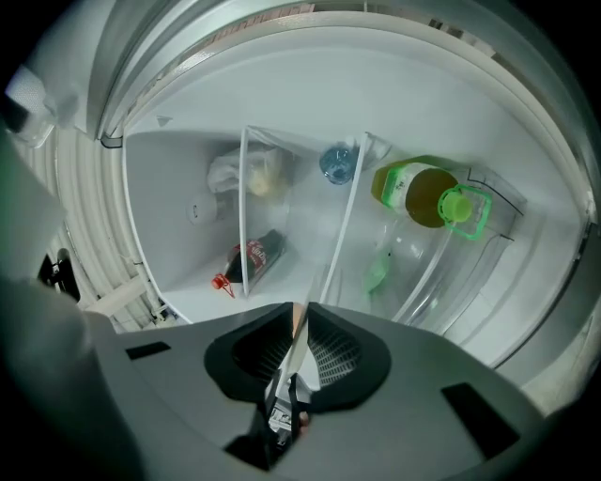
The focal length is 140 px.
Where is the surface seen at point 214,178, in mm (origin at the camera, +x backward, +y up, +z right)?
(-345, 169, -252)

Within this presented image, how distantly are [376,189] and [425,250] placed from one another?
0.284 metres

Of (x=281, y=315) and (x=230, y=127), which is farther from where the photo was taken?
(x=230, y=127)

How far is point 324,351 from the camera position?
8.7 cm

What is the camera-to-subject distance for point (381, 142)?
0.185 m

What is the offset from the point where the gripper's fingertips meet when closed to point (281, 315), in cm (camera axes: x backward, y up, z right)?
(1.5, 0.0, -0.9)

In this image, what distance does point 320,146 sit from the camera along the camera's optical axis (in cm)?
28.8

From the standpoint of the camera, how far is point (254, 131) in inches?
8.38

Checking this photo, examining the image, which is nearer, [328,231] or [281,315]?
[281,315]

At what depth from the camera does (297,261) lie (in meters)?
0.565

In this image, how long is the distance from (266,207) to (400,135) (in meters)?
0.496

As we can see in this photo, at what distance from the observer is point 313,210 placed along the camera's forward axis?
51.3 centimetres

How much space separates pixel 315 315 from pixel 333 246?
0.461 m

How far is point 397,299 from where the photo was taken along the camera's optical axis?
0.400 meters

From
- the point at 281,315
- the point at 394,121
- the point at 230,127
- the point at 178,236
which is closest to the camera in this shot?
the point at 281,315

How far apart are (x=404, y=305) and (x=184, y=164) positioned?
24.00 inches

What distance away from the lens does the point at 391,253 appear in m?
0.390

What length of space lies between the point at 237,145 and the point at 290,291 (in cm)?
45.3

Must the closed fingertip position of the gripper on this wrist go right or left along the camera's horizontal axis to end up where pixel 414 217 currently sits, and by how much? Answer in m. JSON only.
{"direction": "right", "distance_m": 0.167}

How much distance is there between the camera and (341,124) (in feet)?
0.531

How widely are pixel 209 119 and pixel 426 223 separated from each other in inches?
14.56

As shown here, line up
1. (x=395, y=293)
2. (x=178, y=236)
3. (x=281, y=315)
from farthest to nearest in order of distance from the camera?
(x=395, y=293) > (x=178, y=236) > (x=281, y=315)

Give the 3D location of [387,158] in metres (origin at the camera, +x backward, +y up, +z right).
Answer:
(-0.253, 0.171, 0.178)

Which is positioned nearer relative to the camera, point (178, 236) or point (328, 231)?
point (178, 236)

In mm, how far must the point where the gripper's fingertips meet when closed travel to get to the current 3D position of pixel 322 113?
212

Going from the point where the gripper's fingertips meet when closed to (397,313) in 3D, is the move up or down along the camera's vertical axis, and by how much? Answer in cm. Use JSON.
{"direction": "down", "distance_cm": 10.7}

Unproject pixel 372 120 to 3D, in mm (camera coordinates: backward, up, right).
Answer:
(-130, 140, 81)
